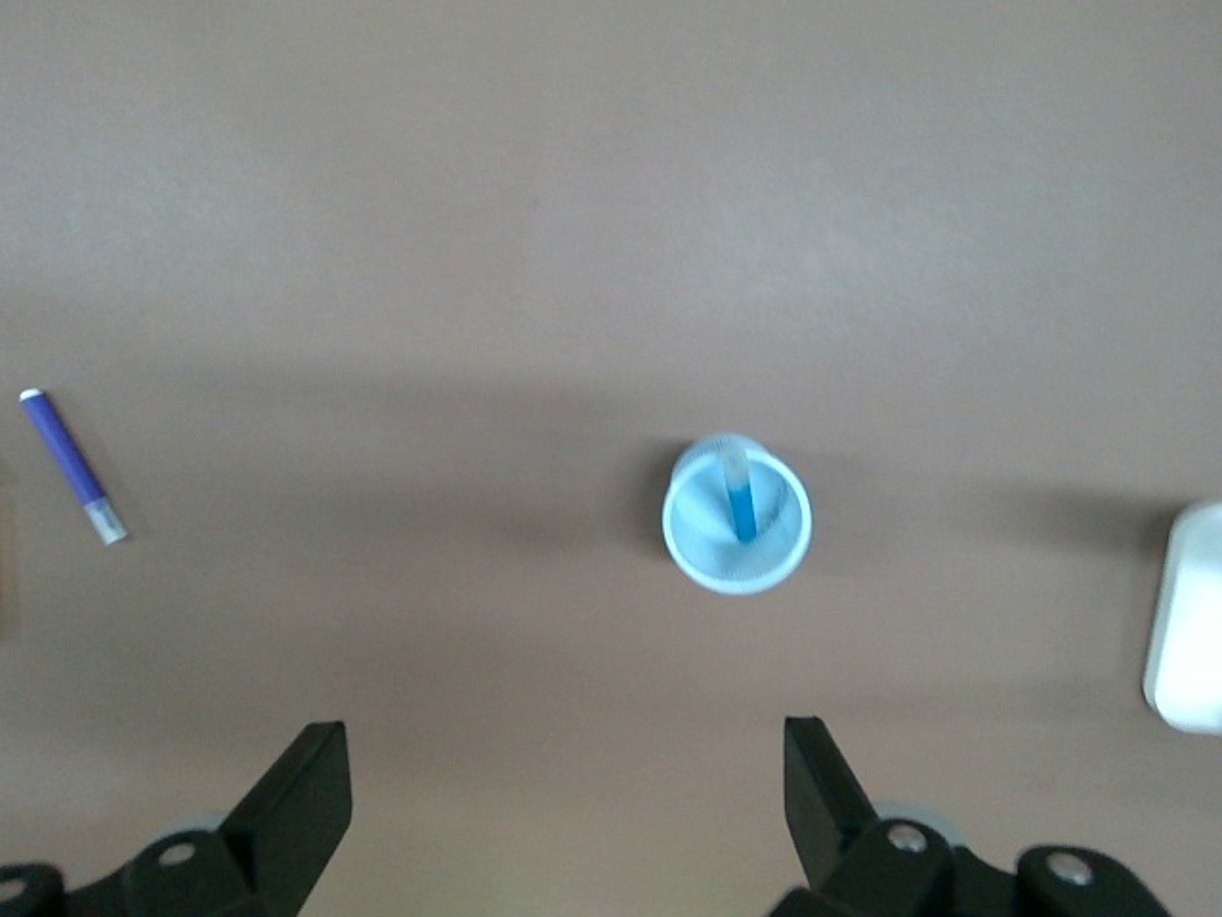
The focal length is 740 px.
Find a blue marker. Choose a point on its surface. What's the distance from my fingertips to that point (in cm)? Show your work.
Where the fingertips would meet: pixel (566, 730), depth ~ 16.4 cm
Blue marker: pixel (35, 402), depth ~ 56.6 cm
Ahead = object depth - fingertip depth = 56.6 - 16.4 = 40.2 cm
Right of the fingertips ~ -43.8 cm
Down from the fingertips ~ -10.6 cm
Distance = sqrt(ahead**2 + right**2 + down**2) = sqrt(40.2**2 + (-43.8)**2 + (-10.6)**2) = 60.4 cm
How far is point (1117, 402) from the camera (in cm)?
51.2
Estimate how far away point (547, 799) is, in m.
0.610
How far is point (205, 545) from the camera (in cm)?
59.0
